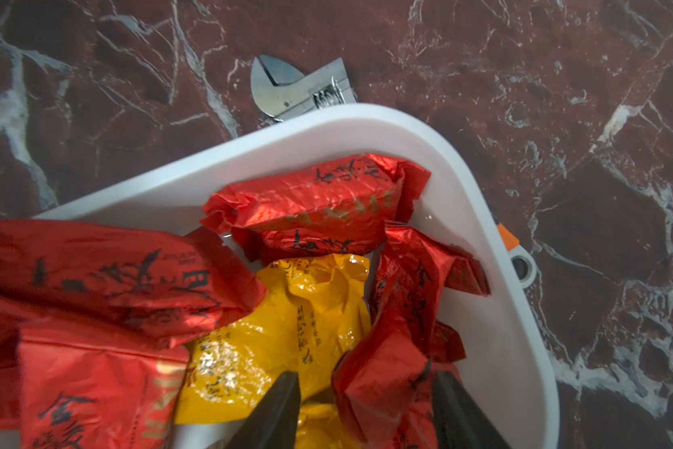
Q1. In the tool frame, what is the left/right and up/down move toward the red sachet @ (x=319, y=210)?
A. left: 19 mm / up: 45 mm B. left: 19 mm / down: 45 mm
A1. A.

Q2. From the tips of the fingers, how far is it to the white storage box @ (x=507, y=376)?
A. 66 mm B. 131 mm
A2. A.

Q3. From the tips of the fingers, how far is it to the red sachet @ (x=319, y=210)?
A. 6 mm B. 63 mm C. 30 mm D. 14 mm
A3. B.

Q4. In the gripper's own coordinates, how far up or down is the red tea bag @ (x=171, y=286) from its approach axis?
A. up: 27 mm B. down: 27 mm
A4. A.

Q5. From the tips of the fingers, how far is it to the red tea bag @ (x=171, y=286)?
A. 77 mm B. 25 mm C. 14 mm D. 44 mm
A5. A.

